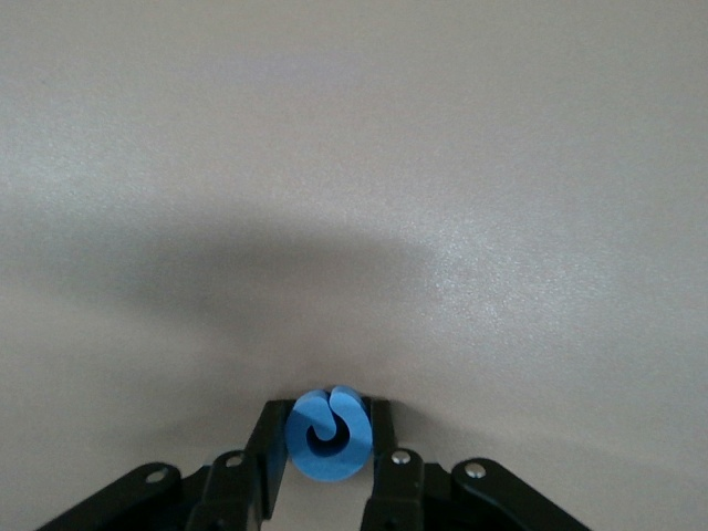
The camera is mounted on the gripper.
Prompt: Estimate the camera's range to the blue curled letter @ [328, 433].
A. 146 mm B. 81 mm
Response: A. 146 mm

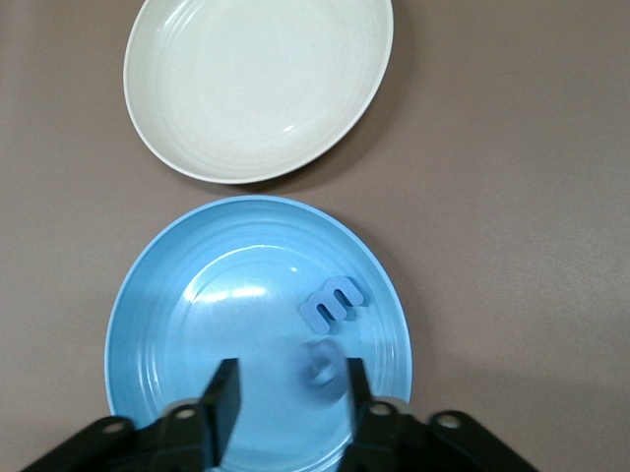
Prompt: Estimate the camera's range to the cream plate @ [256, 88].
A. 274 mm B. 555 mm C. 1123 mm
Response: A. 274 mm

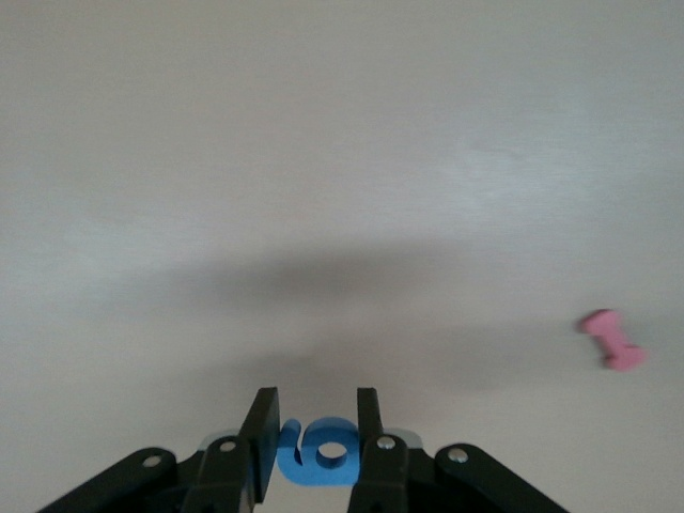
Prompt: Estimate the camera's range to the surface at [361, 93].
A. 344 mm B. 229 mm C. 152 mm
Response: B. 229 mm

